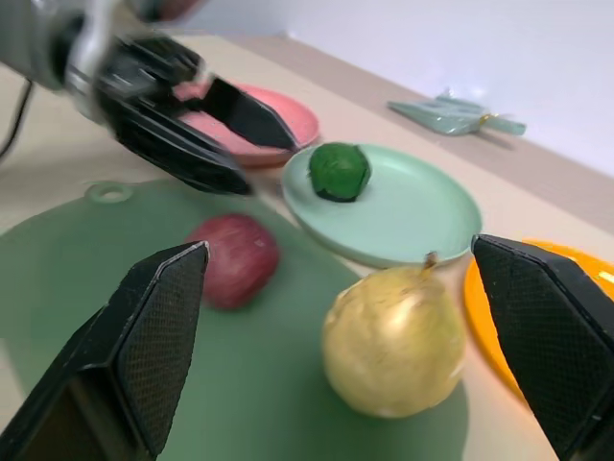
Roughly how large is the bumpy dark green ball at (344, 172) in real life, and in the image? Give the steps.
True size: about 5.9 cm
Edges: (310, 172), (370, 172)
Apparent size = 370 - 310 = 60 px
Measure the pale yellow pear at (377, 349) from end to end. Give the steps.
True size: about 7.3 cm
Edges: (326, 370), (461, 316)
Apparent size = sqrt((461 - 326)^2 + (370 - 316)^2) = 145 px
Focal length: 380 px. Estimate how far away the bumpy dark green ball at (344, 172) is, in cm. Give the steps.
Depth = focal length * true size / apparent size = 380 * 5.9 / 60 = 37.4 cm
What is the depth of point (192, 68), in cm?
23.4
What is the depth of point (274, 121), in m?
0.257
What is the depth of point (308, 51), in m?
0.824
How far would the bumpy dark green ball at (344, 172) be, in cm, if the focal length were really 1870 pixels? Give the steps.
Depth = focal length * true size / apparent size = 1870 * 5.9 / 60 = 183.9 cm
